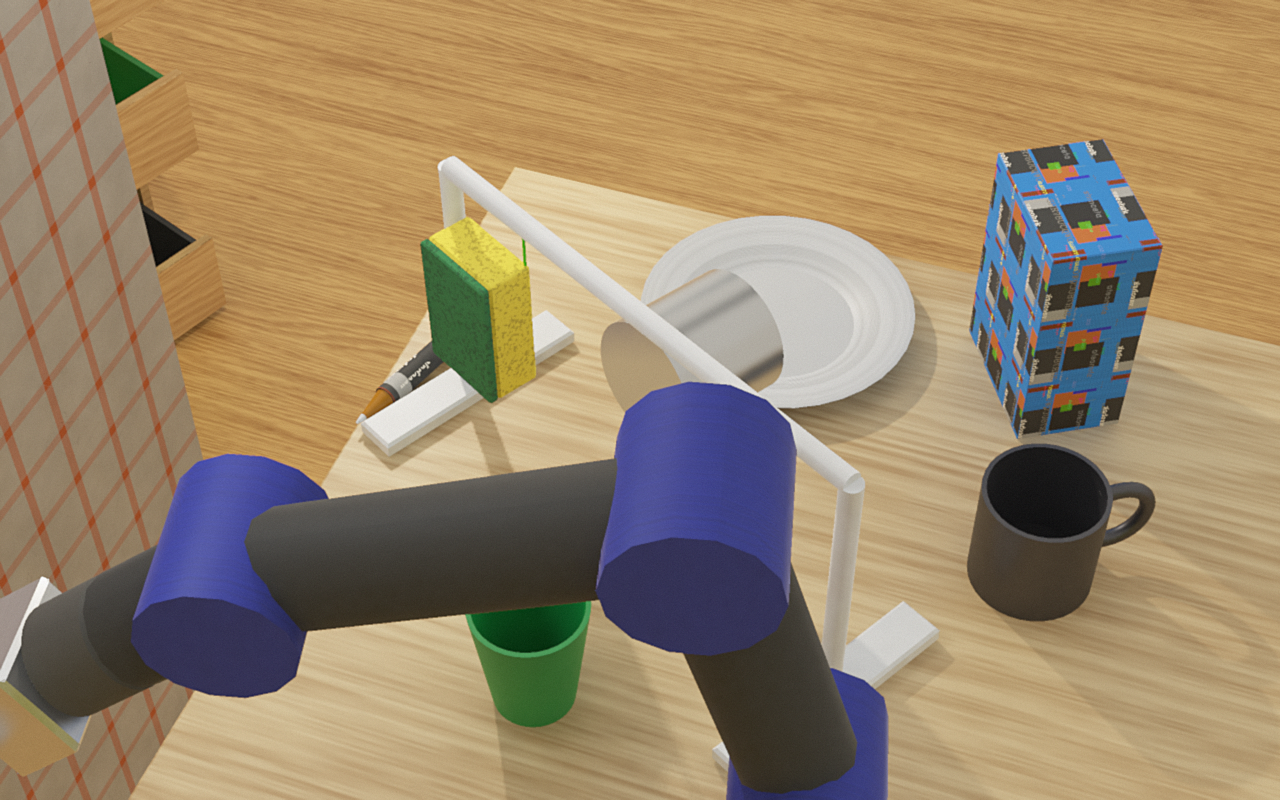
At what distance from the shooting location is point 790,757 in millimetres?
923

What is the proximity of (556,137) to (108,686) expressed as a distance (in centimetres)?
194.7

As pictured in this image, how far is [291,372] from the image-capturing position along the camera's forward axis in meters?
2.522

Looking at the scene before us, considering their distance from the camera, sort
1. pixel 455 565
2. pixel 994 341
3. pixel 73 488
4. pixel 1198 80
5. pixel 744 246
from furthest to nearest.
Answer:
pixel 1198 80 > pixel 73 488 > pixel 744 246 > pixel 994 341 > pixel 455 565

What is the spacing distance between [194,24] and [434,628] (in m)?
2.006

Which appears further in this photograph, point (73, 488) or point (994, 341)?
point (73, 488)

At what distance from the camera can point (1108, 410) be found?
4.340ft

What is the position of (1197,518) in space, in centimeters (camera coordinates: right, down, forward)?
(35.7, 7.6, 128.0)

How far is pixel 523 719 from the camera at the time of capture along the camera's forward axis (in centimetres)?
116.7

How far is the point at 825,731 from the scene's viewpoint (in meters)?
0.926

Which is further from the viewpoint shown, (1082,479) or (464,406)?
(464,406)

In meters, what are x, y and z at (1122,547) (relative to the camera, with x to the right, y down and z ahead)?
(0.305, 0.093, 1.264)

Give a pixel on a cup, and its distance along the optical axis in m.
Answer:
(535, 675), 1.122 m

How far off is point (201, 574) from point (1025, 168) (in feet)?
2.018

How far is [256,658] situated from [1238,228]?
2059mm

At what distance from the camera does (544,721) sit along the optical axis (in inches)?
46.05

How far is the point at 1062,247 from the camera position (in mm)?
1216

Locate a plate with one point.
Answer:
[809, 298]

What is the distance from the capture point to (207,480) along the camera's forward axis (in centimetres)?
94.5
